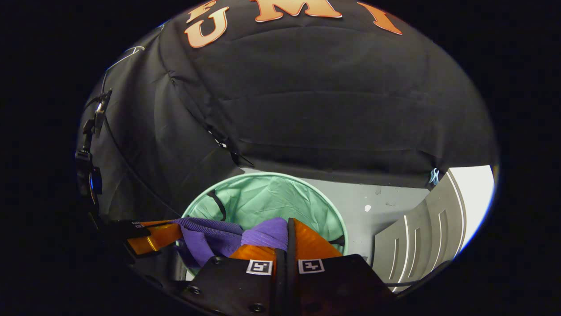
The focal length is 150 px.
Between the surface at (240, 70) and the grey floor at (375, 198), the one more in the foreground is the surface at (240, 70).
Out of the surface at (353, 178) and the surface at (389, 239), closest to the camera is the surface at (389, 239).
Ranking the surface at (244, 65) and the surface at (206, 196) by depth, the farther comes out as the surface at (244, 65).
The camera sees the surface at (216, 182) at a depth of 0.899 m.
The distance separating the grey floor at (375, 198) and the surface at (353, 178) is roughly 0.226 m.
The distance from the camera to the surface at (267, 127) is 0.752 m.
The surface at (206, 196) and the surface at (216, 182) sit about 0.617 m from each other.
